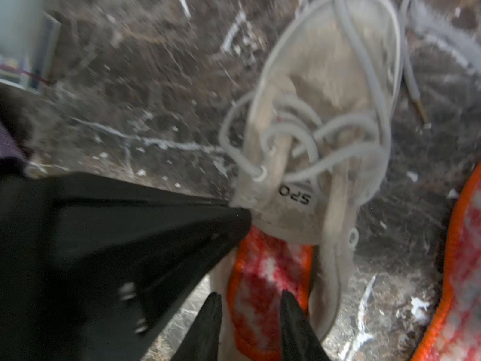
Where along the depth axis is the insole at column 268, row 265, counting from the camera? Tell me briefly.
The insole at column 268, row 265 appears at a camera distance of 14 cm.

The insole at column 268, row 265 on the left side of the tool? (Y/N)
N

